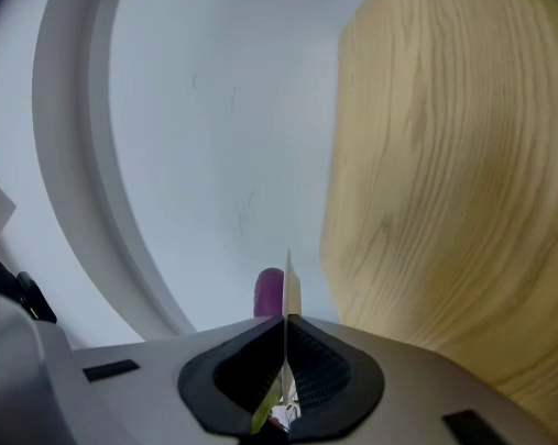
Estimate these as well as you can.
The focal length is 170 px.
Determine whether the spot at pixel (424, 193) is positioned farther from the camera than the spot at pixel (405, 258).

No

Does the spot at pixel (353, 278) or the spot at pixel (413, 233) sit farther from the camera?

The spot at pixel (353, 278)

From this vantage point, how far off is the spot at pixel (434, 200)? Don't use digits.

Twelve centimetres

Taking 20 centimetres as the threshold, is the spot at pixel (176, 201) beyond it from the camera?

Yes

Quick sanity check: the spot at pixel (238, 187) more than 20 centimetres out from the camera?

Yes

What's the spatial distance between the spot at pixel (413, 233) and the spot at pixel (238, 187)? Don't use digits.

Forty centimetres

